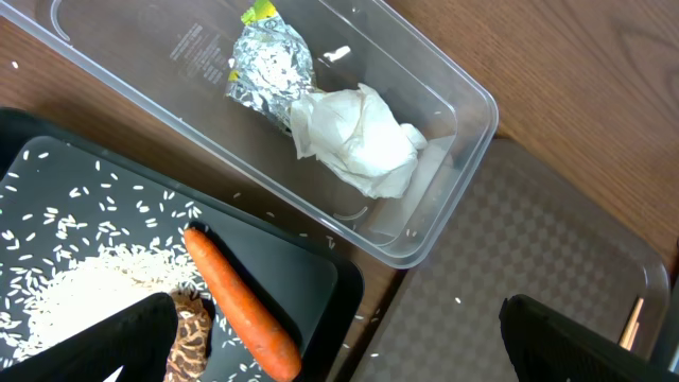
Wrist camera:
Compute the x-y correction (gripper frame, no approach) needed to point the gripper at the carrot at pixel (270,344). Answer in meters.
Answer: The alignment correction needed for the carrot at pixel (270,344) in the gripper's frame is 0.052 m to the left and 0.140 m down.
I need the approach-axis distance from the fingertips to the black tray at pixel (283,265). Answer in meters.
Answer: Counting only the direction the gripper points, the black tray at pixel (283,265) is ahead of the jaw tips by 0.156 m.
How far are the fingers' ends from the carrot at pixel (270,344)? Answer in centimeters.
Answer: Right now, the carrot at pixel (270,344) is 18.4 cm from the gripper tips.
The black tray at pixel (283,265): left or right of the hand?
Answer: To reach the black tray at pixel (283,265), the hand has to go left.
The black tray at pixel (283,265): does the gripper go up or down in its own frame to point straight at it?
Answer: In gripper coordinates, pointing straight at the black tray at pixel (283,265) requires the gripper to move down.
